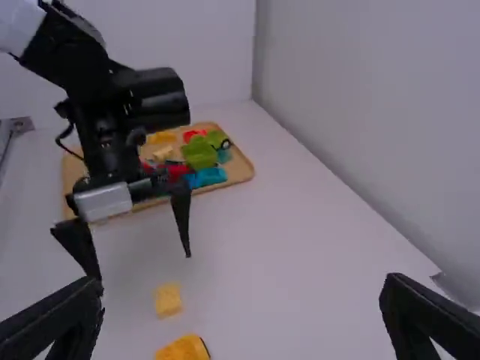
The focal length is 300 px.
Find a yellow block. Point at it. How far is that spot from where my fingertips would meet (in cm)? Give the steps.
Where the fingertips would meet: at (243, 291), depth ~ 9.5 cm
Yellow block: at (169, 305), depth ~ 38.8 cm
Ahead = object depth - fingertip depth = 38.8 - 9.5 = 29.3 cm
Right of the fingertips ~ -9.6 cm
Down from the fingertips ~ 12.7 cm
Straight-line distance = sqrt(ahead**2 + right**2 + down**2) = sqrt(29.3**2 + (-9.6)**2 + 12.7**2) = 33.3 cm
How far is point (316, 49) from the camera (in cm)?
66.2
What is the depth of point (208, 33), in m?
0.80
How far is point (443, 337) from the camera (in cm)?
6.7
